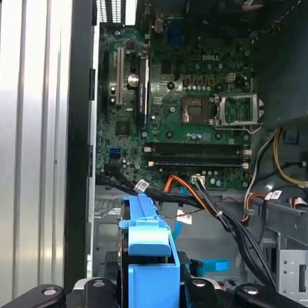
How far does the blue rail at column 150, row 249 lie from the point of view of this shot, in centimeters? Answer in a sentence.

In camera coordinates, the blue rail at column 150, row 249 has a depth of 11.8 centimeters.

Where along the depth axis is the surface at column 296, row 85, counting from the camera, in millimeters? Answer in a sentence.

The range from the camera to the surface at column 296, row 85 is 354 millimeters.

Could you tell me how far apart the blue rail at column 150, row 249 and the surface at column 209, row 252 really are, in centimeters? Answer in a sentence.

distance from the blue rail at column 150, row 249 to the surface at column 209, row 252 is roughly 35.7 centimeters

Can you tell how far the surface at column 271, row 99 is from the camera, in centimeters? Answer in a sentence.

Looking through the camera, the surface at column 271, row 99 is about 41.1 centimeters away.

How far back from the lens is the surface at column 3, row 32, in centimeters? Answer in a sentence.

Looking through the camera, the surface at column 3, row 32 is about 43.2 centimeters away.

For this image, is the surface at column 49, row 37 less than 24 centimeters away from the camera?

No.

